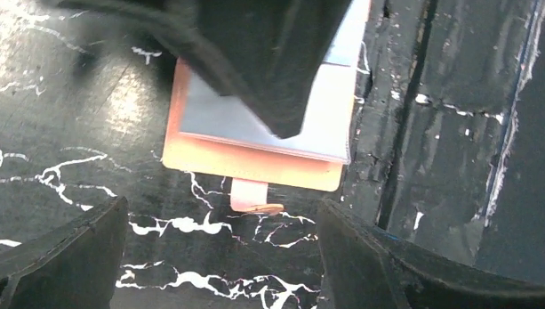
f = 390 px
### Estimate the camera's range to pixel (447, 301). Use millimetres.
67 mm

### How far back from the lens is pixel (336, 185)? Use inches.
9.3 in

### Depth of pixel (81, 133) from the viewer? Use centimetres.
20.8 cm

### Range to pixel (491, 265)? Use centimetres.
26.5 cm

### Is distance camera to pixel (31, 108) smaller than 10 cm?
no

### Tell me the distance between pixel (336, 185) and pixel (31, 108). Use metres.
0.182 m

